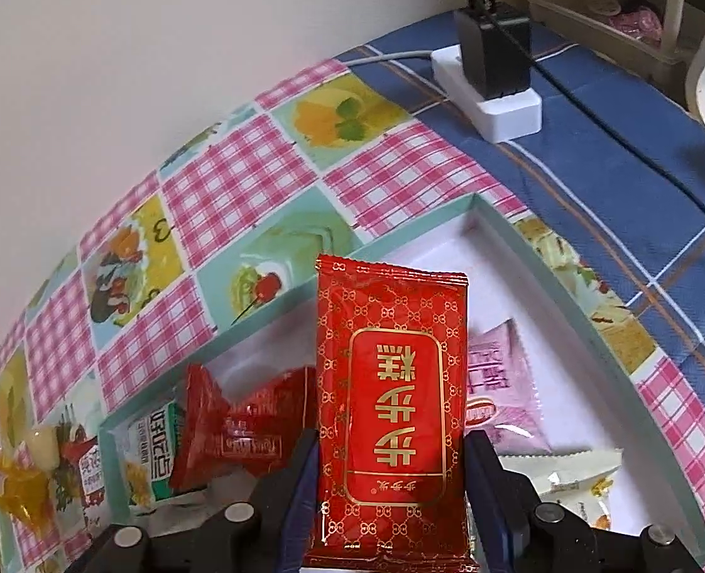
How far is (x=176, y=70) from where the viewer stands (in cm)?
31.5

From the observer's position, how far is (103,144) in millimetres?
322

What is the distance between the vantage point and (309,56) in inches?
14.75

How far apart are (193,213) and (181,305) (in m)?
0.090

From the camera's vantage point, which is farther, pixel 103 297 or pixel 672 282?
pixel 103 297

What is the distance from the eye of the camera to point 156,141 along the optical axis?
0.355m

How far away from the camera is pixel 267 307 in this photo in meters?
0.211

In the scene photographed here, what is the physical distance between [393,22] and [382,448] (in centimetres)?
46.0

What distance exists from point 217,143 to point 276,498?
348 mm

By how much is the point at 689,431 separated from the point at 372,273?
0.183 m

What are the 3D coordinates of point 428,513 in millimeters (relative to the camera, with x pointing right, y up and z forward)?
(22, -69, 102)

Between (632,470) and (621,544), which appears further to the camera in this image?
(632,470)

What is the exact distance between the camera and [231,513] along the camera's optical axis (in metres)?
0.074

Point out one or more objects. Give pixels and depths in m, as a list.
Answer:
- tray [565,297]: 0.166 m
- power strip [511,117]: 0.245 m
- pink packet [499,385]: 0.149 m

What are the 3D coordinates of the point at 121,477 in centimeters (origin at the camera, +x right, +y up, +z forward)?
(-15.9, -11.9, 20.3)

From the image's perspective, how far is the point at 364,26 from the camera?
1.231ft

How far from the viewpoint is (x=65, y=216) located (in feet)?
1.125
